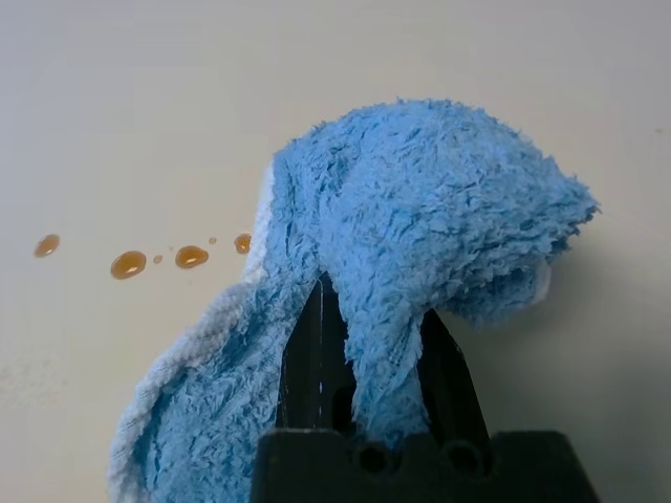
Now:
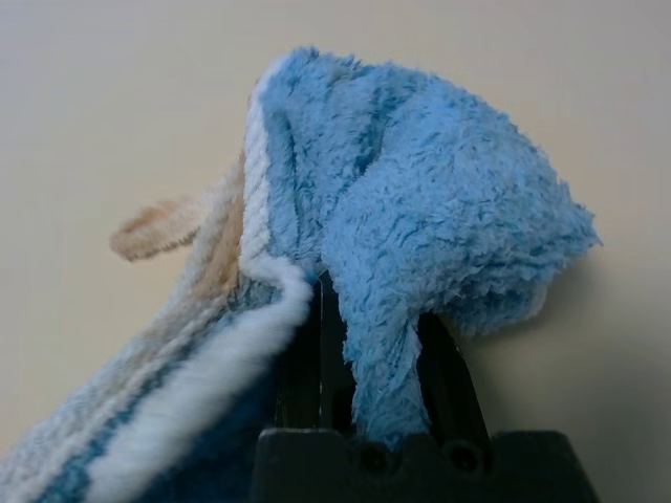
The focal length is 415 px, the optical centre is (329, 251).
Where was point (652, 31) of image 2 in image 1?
[354, 77]
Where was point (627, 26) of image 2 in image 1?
[341, 78]
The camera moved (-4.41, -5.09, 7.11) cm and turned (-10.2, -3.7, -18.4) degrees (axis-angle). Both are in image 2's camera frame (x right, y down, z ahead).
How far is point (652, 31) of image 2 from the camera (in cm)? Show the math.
Same point in image 1: (354, 77)
Lens distortion: small
Without the rotation = (354, 77) rotated by (10.2, 3.7, 18.4) degrees = (457, 5)
Shift in x = 457 - 652 = -195 px
Pixels from centre = 457 - 329 = 128 px
Depth = (focal length * move right - pixels from centre * move ahead) / shift = (415 * (-4.41) - 128 * 7.11) / (-195) = (-1830.15 - 910.08) / (-195) = -2740.23 / (-195) = 14.1 cm
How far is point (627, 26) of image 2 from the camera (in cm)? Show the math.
Same point in image 1: (341, 78)
Lens distortion: small
Without the rotation = (341, 78) rotated by (10.2, 3.7, 18.4) degrees = (442, 2)
Shift in x = 442 - 627 = -185 px
Pixels from centre = 442 - 329 = 113 px
Depth = (focal length * move right - pixels from centre * move ahead) / shift = (415 * (-4.41) - 113 * 7.11) / (-185) = (-1830.15 - 803.43) / (-185) = -2633.58 / (-185) = 14.2 cm
